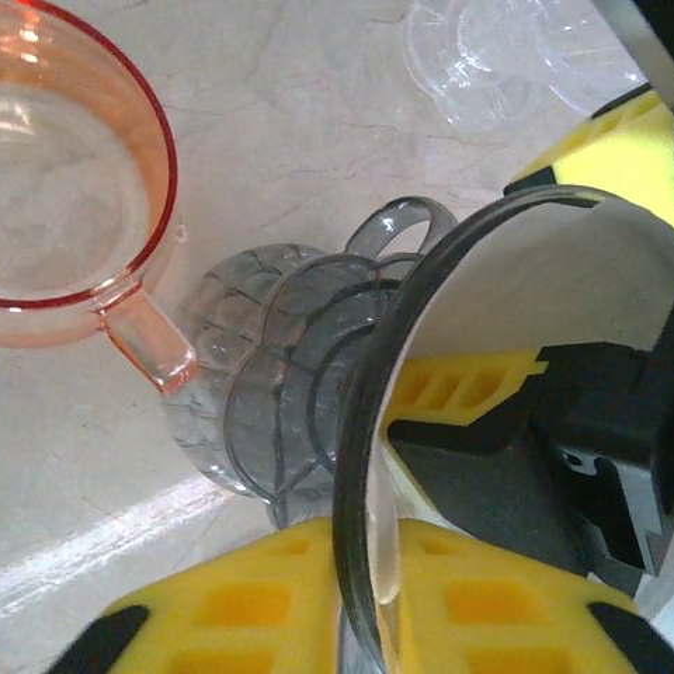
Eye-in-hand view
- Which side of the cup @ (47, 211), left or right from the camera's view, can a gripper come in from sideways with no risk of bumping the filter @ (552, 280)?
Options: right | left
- left
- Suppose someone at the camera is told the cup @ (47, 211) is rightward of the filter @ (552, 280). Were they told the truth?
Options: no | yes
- no
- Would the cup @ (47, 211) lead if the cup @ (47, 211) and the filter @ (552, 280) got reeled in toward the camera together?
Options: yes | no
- no
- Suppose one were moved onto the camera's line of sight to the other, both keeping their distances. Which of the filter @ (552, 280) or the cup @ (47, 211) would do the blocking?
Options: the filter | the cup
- the filter
